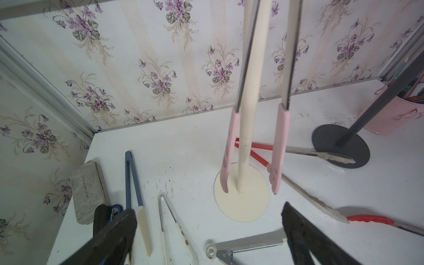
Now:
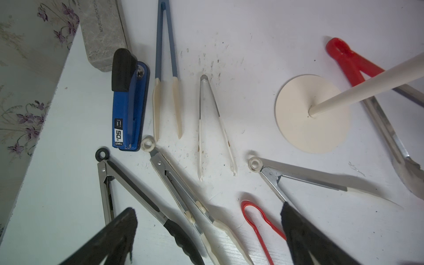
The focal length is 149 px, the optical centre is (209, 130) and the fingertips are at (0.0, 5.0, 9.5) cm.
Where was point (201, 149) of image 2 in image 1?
[168, 258]
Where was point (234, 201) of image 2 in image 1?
out of view
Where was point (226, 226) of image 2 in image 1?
out of view
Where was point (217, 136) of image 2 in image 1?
[180, 239]
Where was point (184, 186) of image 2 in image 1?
out of view
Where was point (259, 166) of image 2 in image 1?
[214, 251]
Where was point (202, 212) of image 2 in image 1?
out of view
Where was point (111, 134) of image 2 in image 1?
out of view
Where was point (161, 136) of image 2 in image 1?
[135, 260]
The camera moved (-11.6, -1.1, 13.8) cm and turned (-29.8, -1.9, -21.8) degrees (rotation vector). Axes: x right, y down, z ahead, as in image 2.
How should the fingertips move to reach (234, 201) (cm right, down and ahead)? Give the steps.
In image 1: out of view, so can't triangulate
Depth by eye ≈ 25.4 cm
Right of the camera ≈ 4.2 cm
Down from the camera ≈ 11.3 cm
Offset = (right, down, depth) - fingertips = (4.2, 11.3, 25.4) - (0.0, 5.0, 9.5) = (4.2, 6.3, 15.9) cm
Between the fingers? no
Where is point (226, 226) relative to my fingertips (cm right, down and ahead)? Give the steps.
In image 1: out of view, so can't triangulate
Depth by eye ≈ 22.6 cm
Right of the camera ≈ 2.5 cm
Down from the camera ≈ 13.7 cm
Offset = (right, down, depth) - fingertips = (2.5, 13.7, 22.6) - (0.0, 5.0, 9.5) = (2.5, 8.7, 13.1) cm
Between the fingers? no
